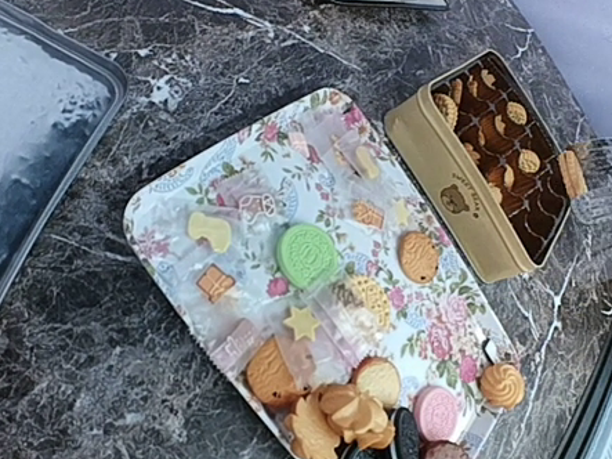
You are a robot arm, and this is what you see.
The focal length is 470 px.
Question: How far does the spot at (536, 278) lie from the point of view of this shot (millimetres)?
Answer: 465 millimetres.

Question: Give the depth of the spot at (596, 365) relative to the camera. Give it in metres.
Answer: 0.495 metres.

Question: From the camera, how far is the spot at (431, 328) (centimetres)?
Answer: 35.1 centimetres.

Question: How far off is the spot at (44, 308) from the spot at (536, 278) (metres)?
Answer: 0.456 metres.

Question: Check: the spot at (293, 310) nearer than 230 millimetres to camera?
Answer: No.

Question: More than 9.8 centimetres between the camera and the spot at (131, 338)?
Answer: Yes.

